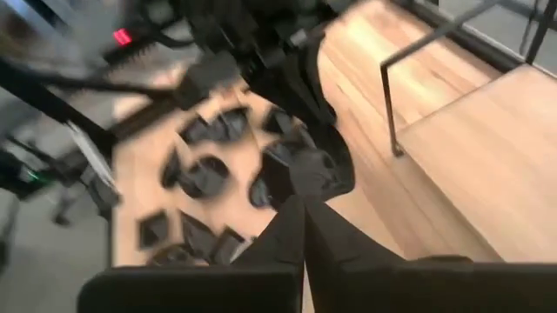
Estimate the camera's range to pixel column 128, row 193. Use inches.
23.3
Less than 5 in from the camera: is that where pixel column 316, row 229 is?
Yes.
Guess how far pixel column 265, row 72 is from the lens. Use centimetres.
22.5
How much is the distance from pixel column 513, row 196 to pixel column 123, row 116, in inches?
30.7
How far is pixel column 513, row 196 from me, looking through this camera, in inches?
11.9
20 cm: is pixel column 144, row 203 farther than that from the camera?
Yes.
